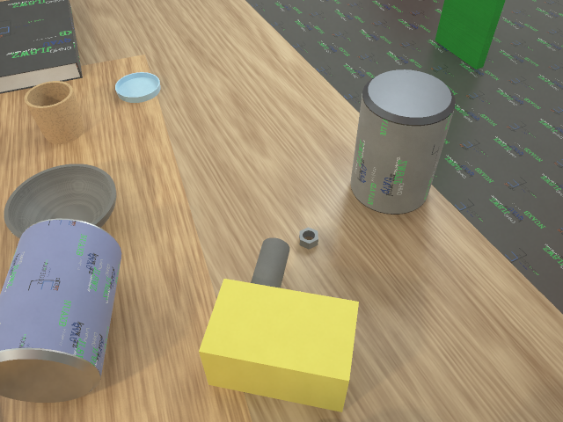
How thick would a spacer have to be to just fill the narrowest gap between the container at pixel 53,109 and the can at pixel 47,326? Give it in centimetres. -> 17.1 centimetres.
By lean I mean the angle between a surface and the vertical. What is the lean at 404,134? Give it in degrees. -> 0°.
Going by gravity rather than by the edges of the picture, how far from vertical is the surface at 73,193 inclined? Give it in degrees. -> 55°.
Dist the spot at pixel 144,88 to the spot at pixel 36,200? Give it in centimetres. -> 20.4 centimetres.
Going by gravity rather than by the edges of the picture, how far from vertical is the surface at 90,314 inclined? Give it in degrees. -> 30°.
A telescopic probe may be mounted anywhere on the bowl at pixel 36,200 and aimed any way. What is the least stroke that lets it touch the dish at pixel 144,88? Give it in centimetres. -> 13.9 centimetres.
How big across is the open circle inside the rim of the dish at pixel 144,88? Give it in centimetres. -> 5.0 centimetres.
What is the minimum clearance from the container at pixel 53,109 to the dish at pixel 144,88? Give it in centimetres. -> 5.4 centimetres.
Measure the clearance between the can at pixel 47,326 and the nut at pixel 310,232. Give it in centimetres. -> 14.7 centimetres.
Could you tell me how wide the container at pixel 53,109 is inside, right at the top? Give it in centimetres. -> 4.1 centimetres.
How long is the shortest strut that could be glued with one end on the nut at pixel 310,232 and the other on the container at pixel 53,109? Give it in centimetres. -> 27.2 centimetres.
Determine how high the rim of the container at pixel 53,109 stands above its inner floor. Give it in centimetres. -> 4.2 centimetres.
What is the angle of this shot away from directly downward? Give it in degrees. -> 42°.
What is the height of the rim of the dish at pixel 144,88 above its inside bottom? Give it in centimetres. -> 0.6 centimetres.
